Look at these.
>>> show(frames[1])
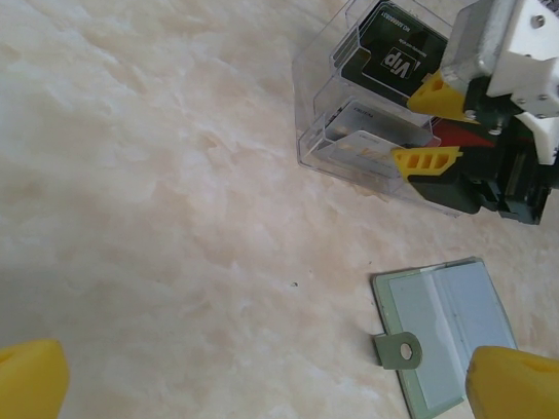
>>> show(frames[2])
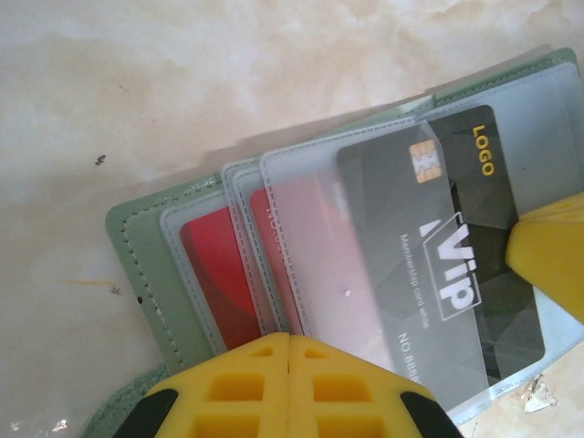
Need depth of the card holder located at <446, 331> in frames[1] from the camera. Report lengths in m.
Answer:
~0.322 m
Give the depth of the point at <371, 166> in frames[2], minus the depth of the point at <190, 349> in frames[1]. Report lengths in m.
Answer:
-0.110 m
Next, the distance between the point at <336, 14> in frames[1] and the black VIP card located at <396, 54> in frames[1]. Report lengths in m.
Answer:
~0.140 m
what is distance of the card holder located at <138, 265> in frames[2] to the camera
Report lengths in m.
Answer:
~0.084 m
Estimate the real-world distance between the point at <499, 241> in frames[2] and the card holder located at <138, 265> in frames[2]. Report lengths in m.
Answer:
~0.105 m
